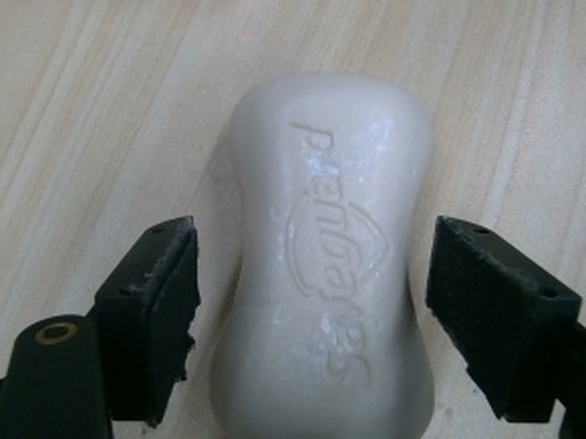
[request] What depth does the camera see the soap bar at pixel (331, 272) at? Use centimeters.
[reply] 9.4
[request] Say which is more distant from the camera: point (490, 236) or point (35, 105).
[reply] point (35, 105)
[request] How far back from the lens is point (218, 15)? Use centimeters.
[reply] 14.1
